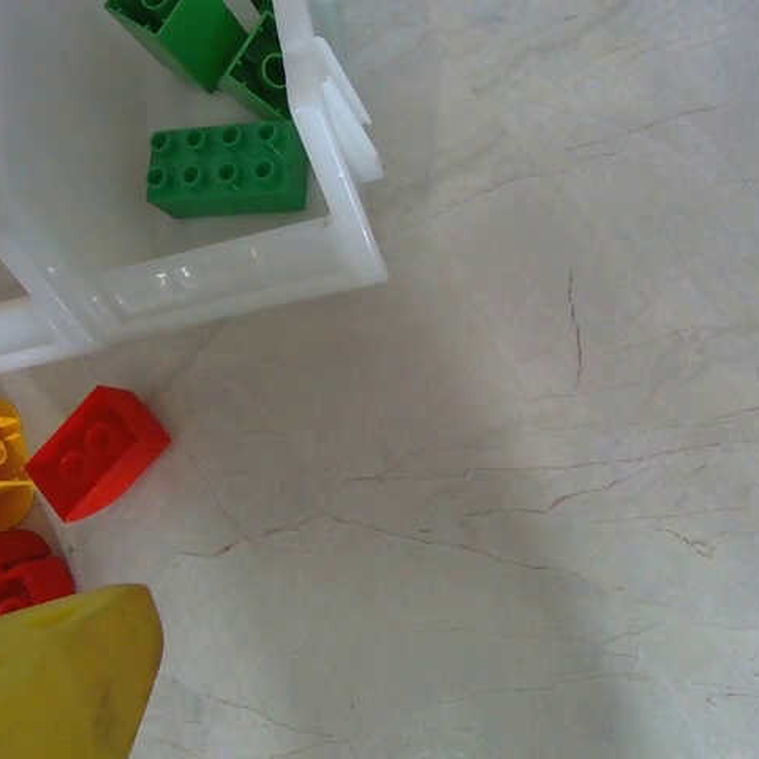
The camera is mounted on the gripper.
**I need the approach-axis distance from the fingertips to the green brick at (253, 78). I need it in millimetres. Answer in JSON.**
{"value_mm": 218}

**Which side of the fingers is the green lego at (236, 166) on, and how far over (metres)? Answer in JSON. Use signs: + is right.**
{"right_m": -0.091}

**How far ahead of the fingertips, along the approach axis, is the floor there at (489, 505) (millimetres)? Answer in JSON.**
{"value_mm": 124}

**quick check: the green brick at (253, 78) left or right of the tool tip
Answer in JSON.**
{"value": "left"}

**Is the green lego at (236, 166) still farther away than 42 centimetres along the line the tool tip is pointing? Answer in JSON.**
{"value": false}

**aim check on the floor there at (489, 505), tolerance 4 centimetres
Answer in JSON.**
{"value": false}

